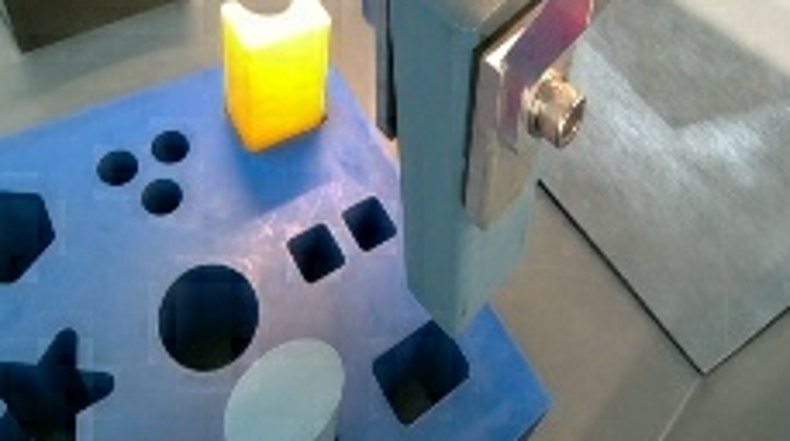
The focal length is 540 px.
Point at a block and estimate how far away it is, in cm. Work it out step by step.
Location: (274, 67)
Edge pixels: (224, 69), (324, 65)
Size in pixels = √((324 − 224)² + (69 − 65)²) = 100 px
Real size ≈ 5.1 cm
Depth = focal length × real size ÷ size in pixels = 540 × 5.1 ÷ 100 = 27.5 cm
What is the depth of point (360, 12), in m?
0.46
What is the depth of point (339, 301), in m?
0.26
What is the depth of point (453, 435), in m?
0.24
